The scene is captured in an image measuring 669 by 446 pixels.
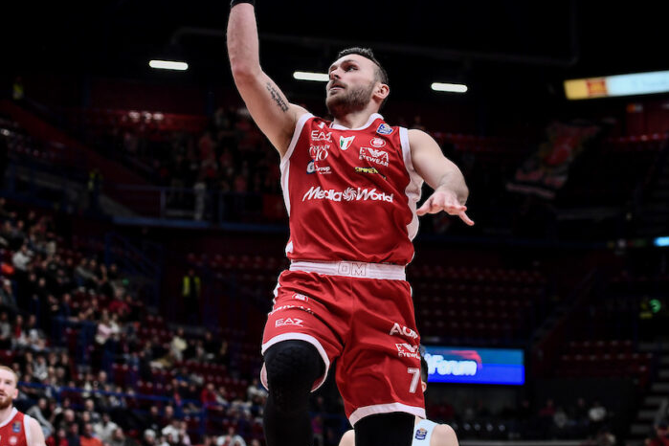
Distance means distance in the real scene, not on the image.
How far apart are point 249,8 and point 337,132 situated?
737mm

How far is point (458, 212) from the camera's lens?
16.0 feet

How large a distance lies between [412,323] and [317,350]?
2.12 ft

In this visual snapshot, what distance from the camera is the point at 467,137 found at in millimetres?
38066

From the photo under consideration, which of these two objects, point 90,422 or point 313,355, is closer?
point 313,355

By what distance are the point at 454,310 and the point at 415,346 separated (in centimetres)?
2750

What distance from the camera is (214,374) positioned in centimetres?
2814

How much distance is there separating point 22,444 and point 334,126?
4.65 metres

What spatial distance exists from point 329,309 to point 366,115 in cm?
109

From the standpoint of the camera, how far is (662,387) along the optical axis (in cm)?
3052

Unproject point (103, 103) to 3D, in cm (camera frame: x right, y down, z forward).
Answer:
(-723, -373, 3596)

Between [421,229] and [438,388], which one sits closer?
[438,388]

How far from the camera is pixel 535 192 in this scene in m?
34.7

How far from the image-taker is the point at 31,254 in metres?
25.6

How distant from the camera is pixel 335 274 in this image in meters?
5.36

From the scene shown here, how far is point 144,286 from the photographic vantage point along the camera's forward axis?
30.3m

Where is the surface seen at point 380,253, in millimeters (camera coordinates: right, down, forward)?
(217, 142, 5475)

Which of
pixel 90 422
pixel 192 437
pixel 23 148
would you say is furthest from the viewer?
pixel 23 148

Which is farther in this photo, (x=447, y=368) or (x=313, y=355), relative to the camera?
(x=447, y=368)

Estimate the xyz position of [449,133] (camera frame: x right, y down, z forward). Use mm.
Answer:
(3803, -2966, 38419)

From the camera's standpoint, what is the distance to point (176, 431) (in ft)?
71.8

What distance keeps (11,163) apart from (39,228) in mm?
1937

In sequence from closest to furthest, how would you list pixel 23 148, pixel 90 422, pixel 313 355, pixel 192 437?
pixel 313 355, pixel 90 422, pixel 192 437, pixel 23 148
